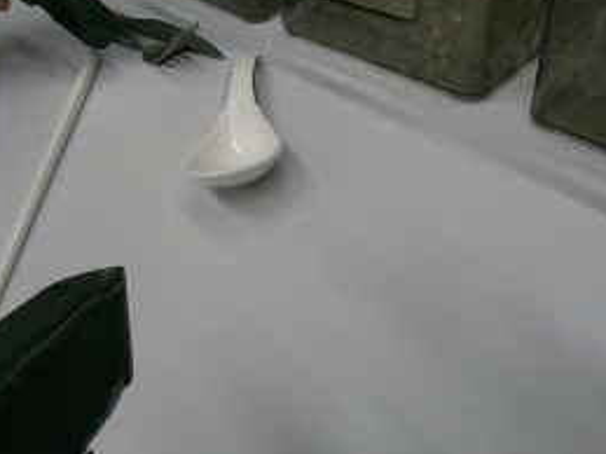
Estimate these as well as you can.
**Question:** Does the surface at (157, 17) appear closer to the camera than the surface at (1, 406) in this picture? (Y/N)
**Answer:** N

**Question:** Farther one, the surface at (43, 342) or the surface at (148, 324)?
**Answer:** the surface at (148, 324)

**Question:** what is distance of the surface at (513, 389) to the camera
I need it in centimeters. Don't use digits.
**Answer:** fourteen centimetres

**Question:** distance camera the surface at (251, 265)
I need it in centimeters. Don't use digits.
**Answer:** twenty centimetres

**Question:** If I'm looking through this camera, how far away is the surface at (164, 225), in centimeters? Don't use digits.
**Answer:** twenty-two centimetres

